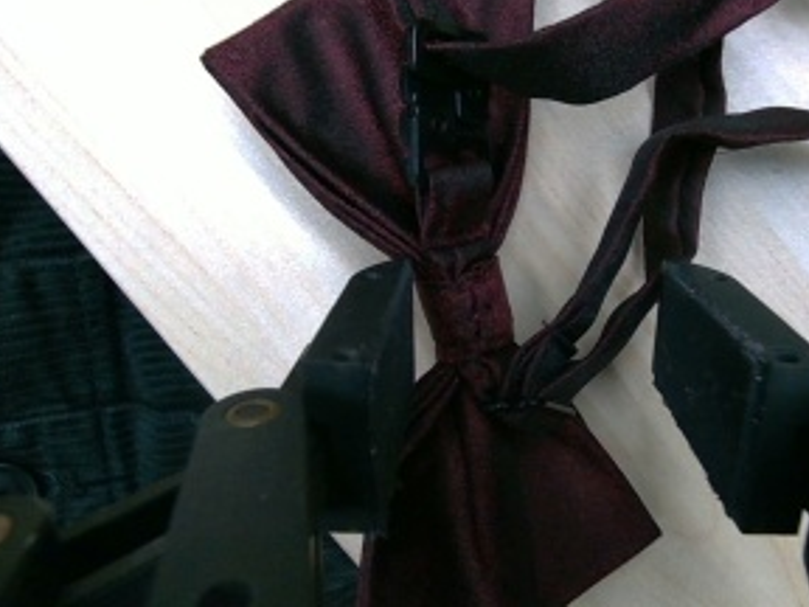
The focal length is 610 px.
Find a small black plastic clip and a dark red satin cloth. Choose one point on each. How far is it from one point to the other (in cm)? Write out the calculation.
Small black plastic clip: pixel (448, 116), depth ≈ 8.4 cm
Dark red satin cloth: pixel (521, 518), depth ≈ 9.0 cm
Offset across the image ≈ 5.9 cm
Depth offset = 9.0 − 8.4 = 0.6 cm
Straight-line distance = √(offset across the image² + depth offset²) = √(5.9² + 0.6²) = 5.9 cm
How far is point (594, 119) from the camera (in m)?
0.12
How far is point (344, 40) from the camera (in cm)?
8.3
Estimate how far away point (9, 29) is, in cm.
11.9
